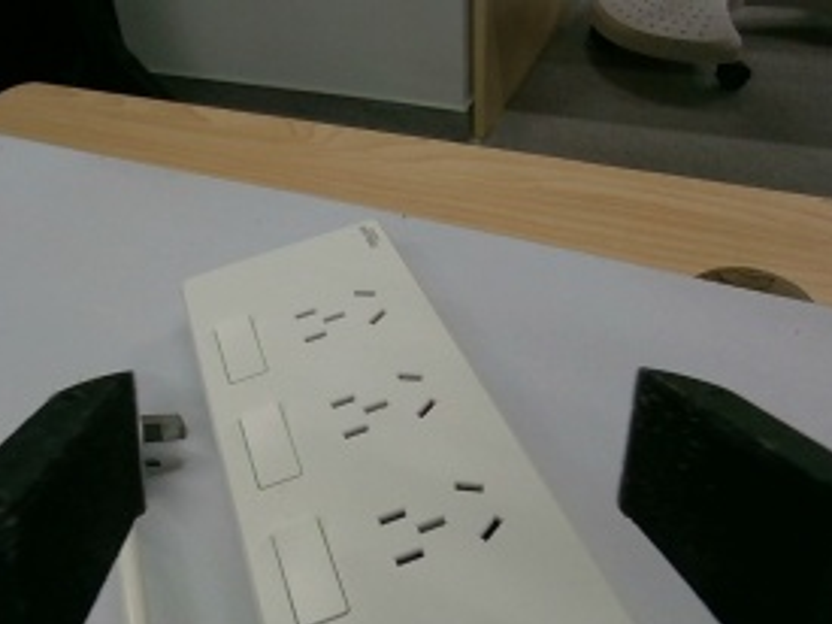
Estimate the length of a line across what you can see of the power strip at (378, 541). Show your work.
True size ~ 8.5 cm
Endpoints: (261, 616), (522, 451)
Apparent size = sqrt((522 - 261)**2 + (616 - 451)**2) = 309 px
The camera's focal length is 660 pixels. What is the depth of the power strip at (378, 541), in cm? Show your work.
Depth = focal length * true size / apparent size = 660 * 8.5 / 309 = 18.2 cm
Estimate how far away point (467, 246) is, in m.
0.289
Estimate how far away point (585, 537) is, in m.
0.195
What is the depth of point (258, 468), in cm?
20.0
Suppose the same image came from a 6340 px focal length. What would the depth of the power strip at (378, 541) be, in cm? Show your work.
Depth = focal length * true size / apparent size = 6340 * 8.5 / 309 = 174.4 cm
